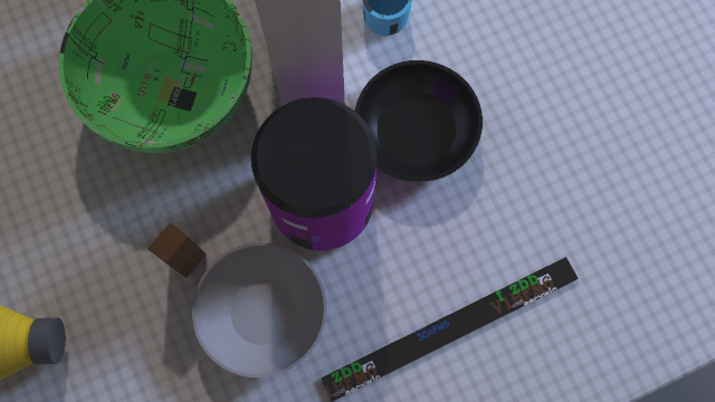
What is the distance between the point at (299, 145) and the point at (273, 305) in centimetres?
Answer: 13
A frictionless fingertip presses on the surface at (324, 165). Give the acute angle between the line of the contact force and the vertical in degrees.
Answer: 0
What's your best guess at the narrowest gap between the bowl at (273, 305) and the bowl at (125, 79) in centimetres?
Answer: 8
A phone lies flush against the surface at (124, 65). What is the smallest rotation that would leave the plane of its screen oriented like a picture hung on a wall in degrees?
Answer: 54
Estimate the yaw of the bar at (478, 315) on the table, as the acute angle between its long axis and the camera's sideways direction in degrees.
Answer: 26
